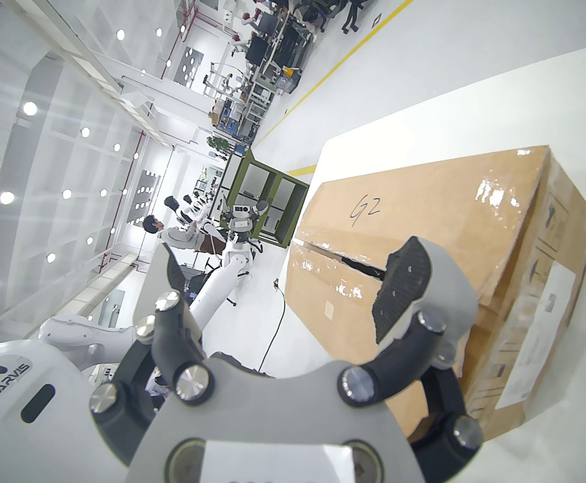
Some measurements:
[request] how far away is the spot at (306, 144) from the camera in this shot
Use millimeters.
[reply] About 2779 mm.
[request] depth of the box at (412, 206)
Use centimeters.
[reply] 21.2 cm or so.
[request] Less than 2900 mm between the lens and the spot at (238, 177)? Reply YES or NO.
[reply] YES
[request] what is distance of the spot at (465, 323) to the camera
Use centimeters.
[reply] It's 6.9 cm away.
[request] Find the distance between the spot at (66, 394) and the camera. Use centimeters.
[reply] 33.0 cm or so.
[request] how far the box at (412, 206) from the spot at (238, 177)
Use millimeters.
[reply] Estimated: 1760 mm.
